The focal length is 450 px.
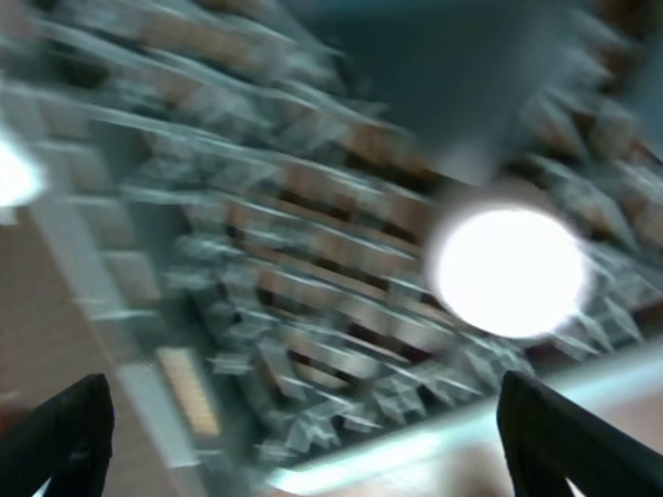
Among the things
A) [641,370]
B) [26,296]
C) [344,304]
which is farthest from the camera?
[26,296]

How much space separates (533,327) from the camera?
0.627ft

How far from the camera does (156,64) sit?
32.1 cm

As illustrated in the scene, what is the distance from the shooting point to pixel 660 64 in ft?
0.72

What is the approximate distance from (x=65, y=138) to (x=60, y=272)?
6.14 inches

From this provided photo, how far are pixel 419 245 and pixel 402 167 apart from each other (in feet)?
0.17

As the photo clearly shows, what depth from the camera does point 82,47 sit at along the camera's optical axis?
0.33 m

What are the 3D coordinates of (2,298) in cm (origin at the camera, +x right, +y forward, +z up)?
(-30.9, 40.3, -4.7)

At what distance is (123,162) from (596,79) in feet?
0.99

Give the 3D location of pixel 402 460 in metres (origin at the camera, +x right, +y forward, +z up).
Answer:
(0.047, 0.297, -0.139)

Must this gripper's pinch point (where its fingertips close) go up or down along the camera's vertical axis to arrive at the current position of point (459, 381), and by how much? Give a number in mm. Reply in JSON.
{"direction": "down", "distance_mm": 52}

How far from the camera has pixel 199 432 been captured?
26.7 cm

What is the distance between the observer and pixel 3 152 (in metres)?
0.37

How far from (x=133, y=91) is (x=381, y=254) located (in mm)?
222

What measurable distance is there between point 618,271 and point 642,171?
5.5 cm

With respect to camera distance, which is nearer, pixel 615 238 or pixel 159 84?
pixel 615 238

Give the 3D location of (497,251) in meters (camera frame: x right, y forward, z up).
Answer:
(0.068, 0.186, -0.001)

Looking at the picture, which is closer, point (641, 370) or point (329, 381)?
point (641, 370)

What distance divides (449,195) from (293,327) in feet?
0.47

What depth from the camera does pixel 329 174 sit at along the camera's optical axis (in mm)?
302

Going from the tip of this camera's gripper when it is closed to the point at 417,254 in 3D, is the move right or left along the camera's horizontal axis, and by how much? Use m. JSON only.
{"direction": "right", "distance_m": 0.061}

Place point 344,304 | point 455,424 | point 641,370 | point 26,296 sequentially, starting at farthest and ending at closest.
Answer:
point 26,296, point 344,304, point 455,424, point 641,370

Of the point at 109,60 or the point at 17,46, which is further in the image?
the point at 109,60

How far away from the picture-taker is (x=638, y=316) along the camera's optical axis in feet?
0.86

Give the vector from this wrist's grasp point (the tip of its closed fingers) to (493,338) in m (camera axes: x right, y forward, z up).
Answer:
(0.103, 0.183, -0.021)

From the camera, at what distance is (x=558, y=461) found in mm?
82

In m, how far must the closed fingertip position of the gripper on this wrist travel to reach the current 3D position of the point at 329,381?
0.24
